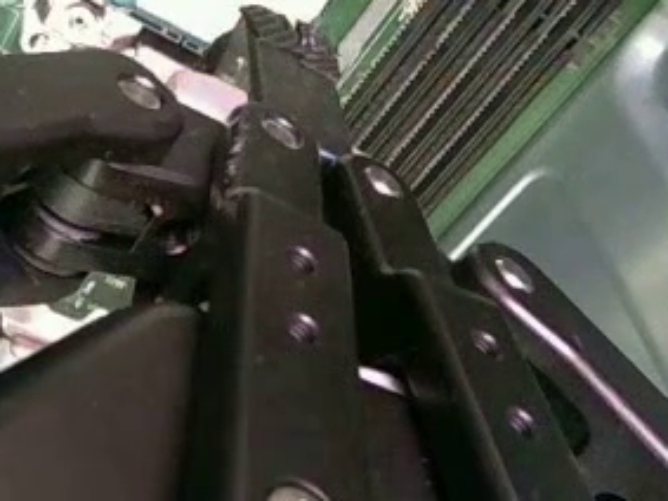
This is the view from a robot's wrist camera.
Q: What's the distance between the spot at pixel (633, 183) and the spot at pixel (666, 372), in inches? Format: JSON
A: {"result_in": 1.8}
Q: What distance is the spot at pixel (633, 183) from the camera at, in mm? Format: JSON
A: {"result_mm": 212}
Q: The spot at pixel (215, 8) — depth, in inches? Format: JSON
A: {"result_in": 8.0}
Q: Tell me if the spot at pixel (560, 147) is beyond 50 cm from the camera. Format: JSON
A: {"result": false}
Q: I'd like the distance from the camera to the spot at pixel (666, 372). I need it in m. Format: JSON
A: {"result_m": 0.186}
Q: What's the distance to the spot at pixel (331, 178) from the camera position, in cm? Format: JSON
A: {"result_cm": 12.9}
